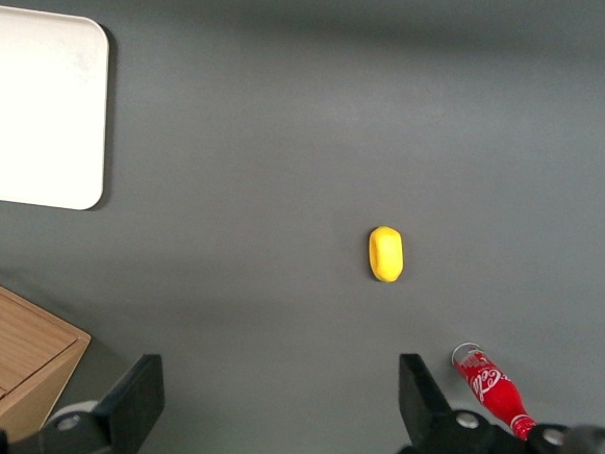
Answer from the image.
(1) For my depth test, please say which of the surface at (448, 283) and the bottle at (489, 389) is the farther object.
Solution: The surface at (448, 283)
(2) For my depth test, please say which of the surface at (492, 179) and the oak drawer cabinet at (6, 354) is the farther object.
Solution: The surface at (492, 179)
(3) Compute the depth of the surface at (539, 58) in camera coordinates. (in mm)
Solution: 568 mm
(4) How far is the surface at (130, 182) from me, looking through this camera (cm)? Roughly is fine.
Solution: 59 cm
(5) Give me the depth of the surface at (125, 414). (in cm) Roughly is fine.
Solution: 11 cm
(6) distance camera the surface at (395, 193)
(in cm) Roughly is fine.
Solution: 60 cm
